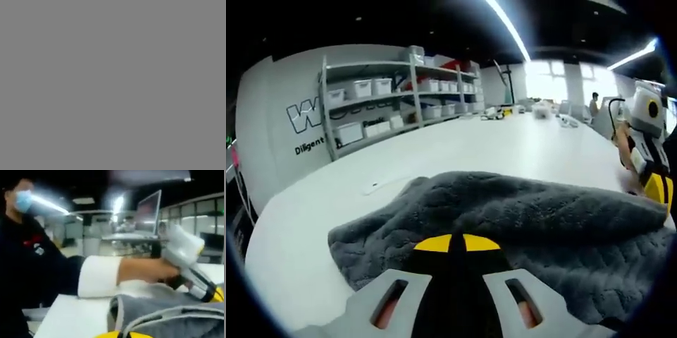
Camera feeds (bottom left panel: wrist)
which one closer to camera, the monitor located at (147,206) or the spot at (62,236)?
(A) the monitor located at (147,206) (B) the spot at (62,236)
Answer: (A) the monitor located at (147,206)
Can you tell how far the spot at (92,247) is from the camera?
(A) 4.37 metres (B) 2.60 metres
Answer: (A) 4.37 metres
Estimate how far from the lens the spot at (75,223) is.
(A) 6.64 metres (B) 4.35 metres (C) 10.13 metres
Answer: (B) 4.35 metres
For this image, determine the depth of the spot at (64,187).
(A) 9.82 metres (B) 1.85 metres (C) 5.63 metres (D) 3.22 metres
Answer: (D) 3.22 metres
